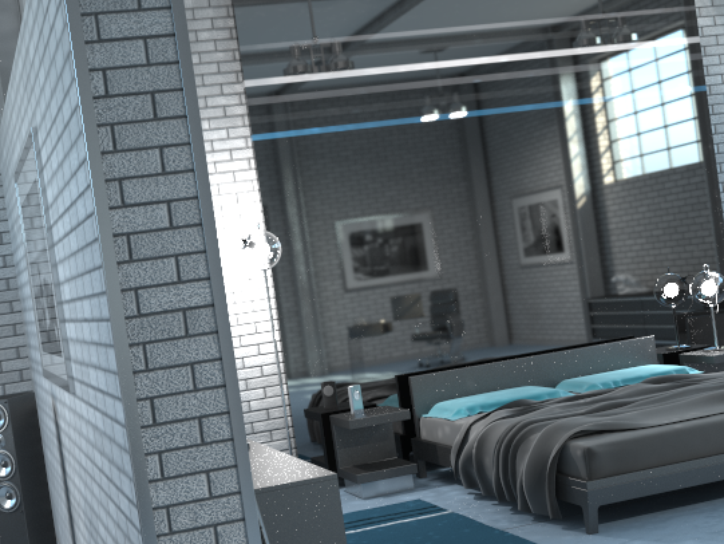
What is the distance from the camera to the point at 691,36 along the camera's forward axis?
876 centimetres

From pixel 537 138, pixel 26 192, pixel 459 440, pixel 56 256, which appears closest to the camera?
pixel 56 256

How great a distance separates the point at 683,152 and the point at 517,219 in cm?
140

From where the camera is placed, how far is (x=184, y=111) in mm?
3121

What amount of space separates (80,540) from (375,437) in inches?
111

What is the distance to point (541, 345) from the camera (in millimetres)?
8277

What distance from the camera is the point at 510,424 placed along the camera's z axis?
256 inches

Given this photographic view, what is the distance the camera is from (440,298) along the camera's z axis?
804 centimetres

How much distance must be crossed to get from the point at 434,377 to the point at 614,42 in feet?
8.99

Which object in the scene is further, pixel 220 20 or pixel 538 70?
pixel 538 70

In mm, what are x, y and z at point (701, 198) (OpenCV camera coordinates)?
(2431, -520, 8739)

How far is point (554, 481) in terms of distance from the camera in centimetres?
595

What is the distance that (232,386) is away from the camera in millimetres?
3124

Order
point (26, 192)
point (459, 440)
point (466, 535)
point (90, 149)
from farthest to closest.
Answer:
point (459, 440) → point (466, 535) → point (26, 192) → point (90, 149)

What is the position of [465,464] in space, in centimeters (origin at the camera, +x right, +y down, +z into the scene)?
(59, 110, 682)

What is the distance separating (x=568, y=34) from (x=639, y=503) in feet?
11.8

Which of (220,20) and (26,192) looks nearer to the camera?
(26,192)

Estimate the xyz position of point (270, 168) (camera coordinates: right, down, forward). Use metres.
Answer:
(-0.59, -0.67, 7.70)

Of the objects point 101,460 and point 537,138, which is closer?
point 101,460

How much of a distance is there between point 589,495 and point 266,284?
250 centimetres

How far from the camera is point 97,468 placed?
401 centimetres

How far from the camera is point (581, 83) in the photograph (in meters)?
8.46

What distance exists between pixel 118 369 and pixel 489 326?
17.5 feet
